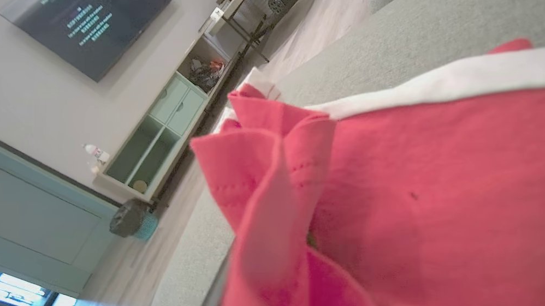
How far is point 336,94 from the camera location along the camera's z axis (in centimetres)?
28.1

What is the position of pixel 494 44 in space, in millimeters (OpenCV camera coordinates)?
(137, -67, 165)

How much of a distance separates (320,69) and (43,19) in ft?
7.959

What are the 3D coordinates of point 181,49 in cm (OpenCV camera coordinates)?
(-81.6, -93.4, 242.4)

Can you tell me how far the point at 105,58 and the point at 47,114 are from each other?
1.921ft

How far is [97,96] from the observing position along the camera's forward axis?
80.47 inches

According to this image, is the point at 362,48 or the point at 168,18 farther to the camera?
the point at 168,18

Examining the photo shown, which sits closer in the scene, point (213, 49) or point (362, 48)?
point (362, 48)

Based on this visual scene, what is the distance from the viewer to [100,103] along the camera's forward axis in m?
2.050

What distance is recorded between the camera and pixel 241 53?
2438 millimetres

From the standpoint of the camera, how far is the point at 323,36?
1.450m

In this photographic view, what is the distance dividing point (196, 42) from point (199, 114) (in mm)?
640

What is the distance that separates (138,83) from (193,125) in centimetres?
64.0

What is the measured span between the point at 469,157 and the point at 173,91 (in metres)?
2.150

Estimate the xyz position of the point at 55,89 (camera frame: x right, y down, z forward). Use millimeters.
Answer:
(-1571, -461, 1906)

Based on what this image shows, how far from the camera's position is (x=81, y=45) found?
198.0 cm

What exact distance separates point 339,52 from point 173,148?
179.7 cm

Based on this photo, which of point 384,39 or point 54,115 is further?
point 54,115

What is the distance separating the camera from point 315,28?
1604mm

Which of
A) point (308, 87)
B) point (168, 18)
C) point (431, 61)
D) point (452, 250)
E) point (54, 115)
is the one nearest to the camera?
point (452, 250)

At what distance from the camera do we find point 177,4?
245.0 cm

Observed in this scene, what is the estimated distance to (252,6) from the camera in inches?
96.91

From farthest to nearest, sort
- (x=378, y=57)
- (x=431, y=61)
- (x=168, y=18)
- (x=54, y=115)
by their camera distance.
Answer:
(x=168, y=18), (x=54, y=115), (x=378, y=57), (x=431, y=61)
